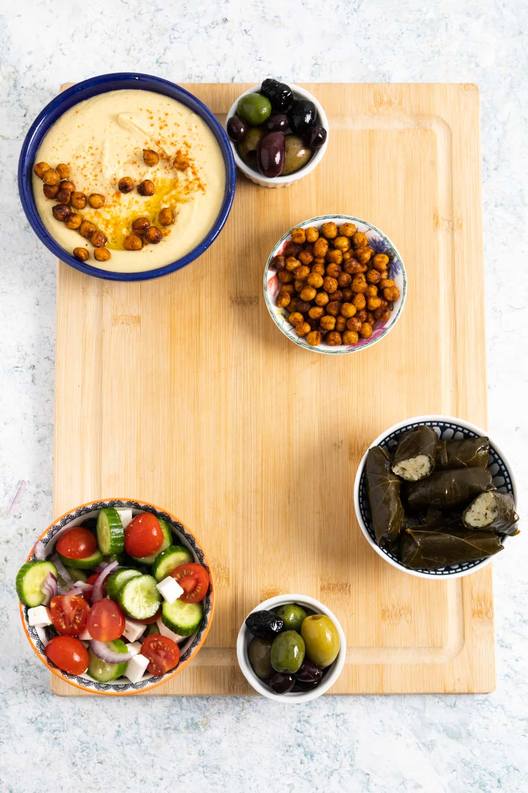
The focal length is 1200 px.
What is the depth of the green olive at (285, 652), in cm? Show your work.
Endpoints: (288, 630), (288, 674)
Physical size ≈ 2.7 cm
Apparent size = 674 − 630 = 44 px
Distance = focal length × physical size ÷ apparent size = 1200 × 2.7 ÷ 44 = 73.6 cm
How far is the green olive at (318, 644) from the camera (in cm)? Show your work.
Endpoints: (321, 614), (321, 668)
Physical size ≈ 3.3 cm
Apparent size = 668 − 614 = 54 px
Distance = focal length × physical size ÷ apparent size = 1200 × 3.3 ÷ 54 = 73.3 cm
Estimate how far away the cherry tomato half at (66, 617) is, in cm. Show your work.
Endpoints: (69, 593), (69, 636)
Physical size ≈ 2.6 cm
Apparent size = 636 − 593 = 43 px
Distance = focal length × physical size ÷ apparent size = 1200 × 2.6 ÷ 43 = 72.6 cm
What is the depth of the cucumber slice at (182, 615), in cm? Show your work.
Endpoints: (161, 617), (202, 617)
Physical size ≈ 2.5 cm
Apparent size = 202 − 161 = 41 px
Distance = focal length × physical size ÷ apparent size = 1200 × 2.5 ÷ 41 = 73.2 cm
